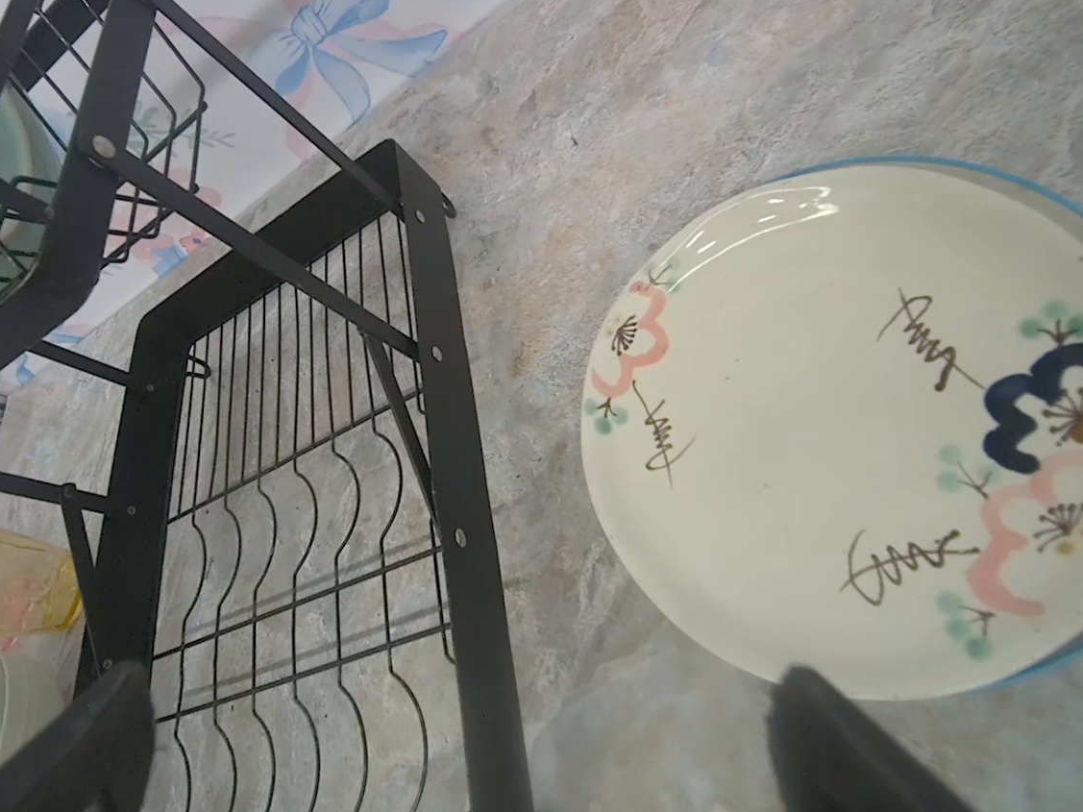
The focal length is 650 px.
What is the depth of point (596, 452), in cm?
30.6
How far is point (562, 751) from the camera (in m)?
0.292
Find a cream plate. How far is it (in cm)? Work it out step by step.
Pixel: (898, 422)
Opposite edges: (803, 174), (988, 683)
Size in pixels = sqrt((988 - 803)**2 + (683 - 174)**2) = 542 px
True size ~ 19.7 cm
Distance from the camera = focal length * true size / size in pixels = 650 * 19.7 / 542 = 23.6 cm
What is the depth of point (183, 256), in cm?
71.7
